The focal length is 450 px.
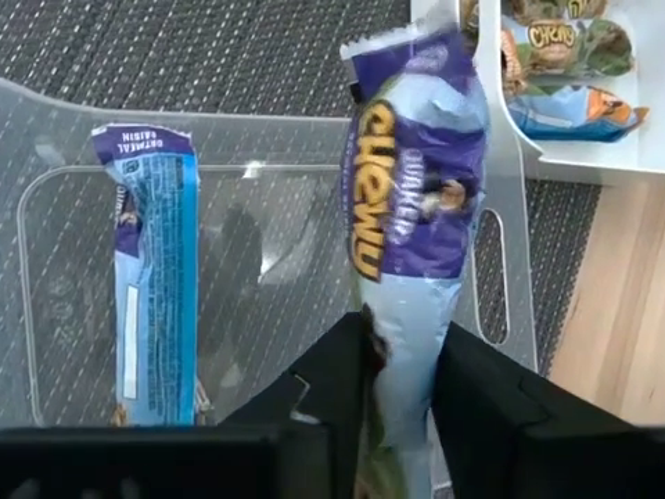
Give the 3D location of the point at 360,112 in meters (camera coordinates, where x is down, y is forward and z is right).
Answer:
(-0.024, 0.080, 0.005)

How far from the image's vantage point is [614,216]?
0.294 metres

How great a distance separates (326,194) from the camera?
8.81 inches

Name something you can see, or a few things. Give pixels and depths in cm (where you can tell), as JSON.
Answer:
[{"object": "blue bar", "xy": [413, 194], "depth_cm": 7.4}, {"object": "clear tub", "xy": [46, 139]}]

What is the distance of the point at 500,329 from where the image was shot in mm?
255

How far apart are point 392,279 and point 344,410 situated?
2.6 cm

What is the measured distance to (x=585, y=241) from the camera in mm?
284

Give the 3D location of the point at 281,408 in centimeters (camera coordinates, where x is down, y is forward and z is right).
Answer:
(2.2, 6.2, -0.7)

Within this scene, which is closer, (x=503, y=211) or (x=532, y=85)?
(x=503, y=211)

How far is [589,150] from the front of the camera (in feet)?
0.895

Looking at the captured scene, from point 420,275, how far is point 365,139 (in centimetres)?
2.6

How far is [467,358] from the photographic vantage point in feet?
0.255

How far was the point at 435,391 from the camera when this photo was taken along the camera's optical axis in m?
0.086

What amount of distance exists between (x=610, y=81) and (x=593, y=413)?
288 mm

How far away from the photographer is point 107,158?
0.500 ft

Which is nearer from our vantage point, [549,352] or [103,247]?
[103,247]

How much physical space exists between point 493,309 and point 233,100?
179mm

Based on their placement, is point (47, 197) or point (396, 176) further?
point (47, 197)
